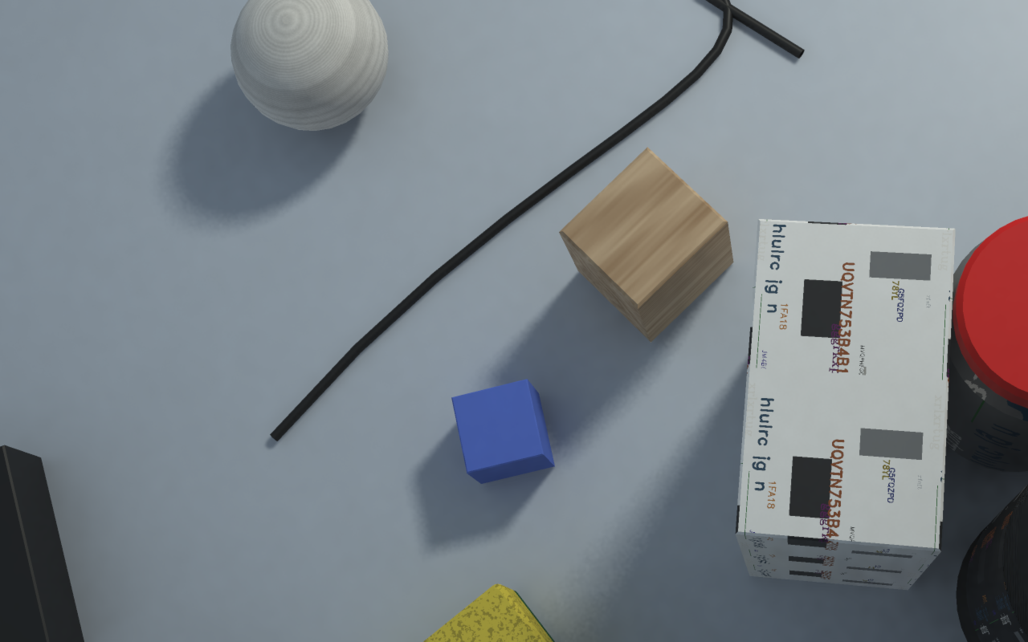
Question: Could you tell me how far apart the ball at <309, 59> and the cube at <503, 432> really are? Reply in plain English.
Answer: My estimate is 17.1cm.

Question: Could you tell me how far apart the block at <649, 244> and the box at <846, 403> really are? Reply in plain English.
Answer: My estimate is 14.3cm.

Question: Could you tell me how far apart point <712, 404> and point <1025, 322> really are? Reply in plain English.
Answer: My estimate is 17.0cm.

Question: Could you tell me how far apart point <633, 175> and point <775, 552> really are? Reply in plain English.
Answer: My estimate is 16.5cm.

Question: Could you tell me how far apart point <960, 287> and point <856, 461> really are? Reply in plain English.
Answer: My estimate is 7.4cm.

Question: I need to know if the ball at <309, 59> is closer than 160cm to the camera.
Answer: yes

